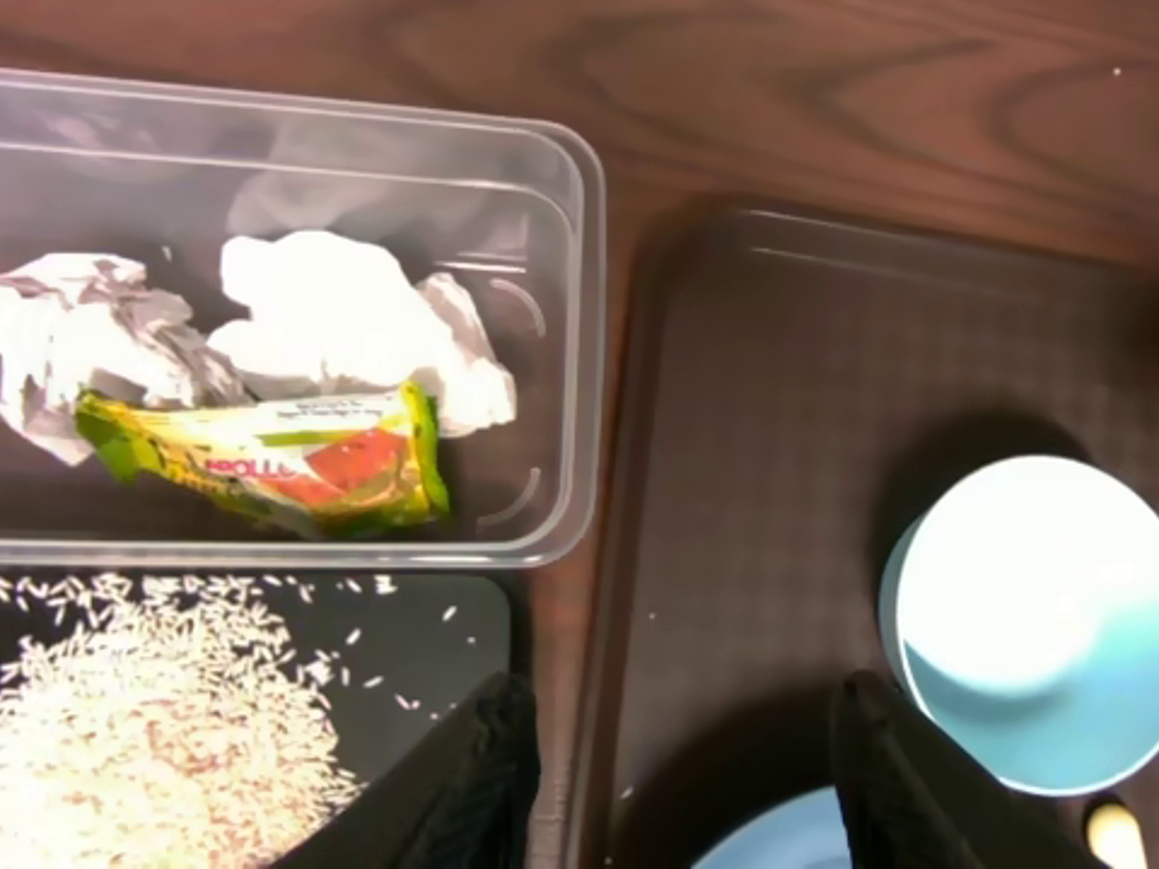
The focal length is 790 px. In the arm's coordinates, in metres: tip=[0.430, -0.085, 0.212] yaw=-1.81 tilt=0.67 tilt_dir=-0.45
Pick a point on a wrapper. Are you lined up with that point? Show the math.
Wrapper: at (261, 455)
Spot straight below the gripper: (582, 626)
Error right in the picture ≈ -0.111 m
Error up in the picture ≈ 0.056 m
Picture right, in the arm's axes = (cos(yaw), sin(yaw)) = (cos(-1.81), sin(-1.81)) = (-0.237, -0.972)
Picture up, in the arm's axes = (-sin(yaw), cos(yaw)) = (0.972, -0.237)
Move = error right × picture right + error up × picture up = -0.111 × (-0.237, -0.972) + 0.056 × (0.972, -0.237) = (0.081, 0.095) m
New position = tip + move = (0.430, -0.085) + (0.081, 0.095) = (0.511, 0.010) m
Length of the move = √(0.081² + 0.095²) = 0.125 m
Lined up (within 0.02 m)? 0.125 ≥ 0.02, so no
